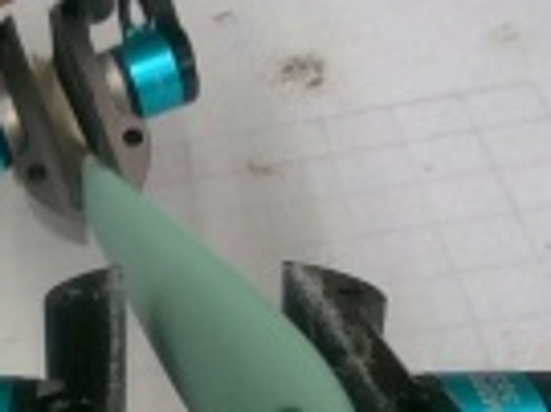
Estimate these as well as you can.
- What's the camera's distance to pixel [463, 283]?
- The depth is 0.262 m.
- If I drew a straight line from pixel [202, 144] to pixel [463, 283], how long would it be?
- I'd say 0.106 m.
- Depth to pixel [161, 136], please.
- Estimated at 0.324 m.
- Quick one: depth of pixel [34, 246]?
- Close to 0.289 m.
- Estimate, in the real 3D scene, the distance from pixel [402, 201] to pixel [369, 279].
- It comes to 0.034 m.
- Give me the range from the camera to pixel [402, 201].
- Its depth is about 0.289 m.
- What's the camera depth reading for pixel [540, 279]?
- Pixel [540, 279] sits about 0.262 m away.
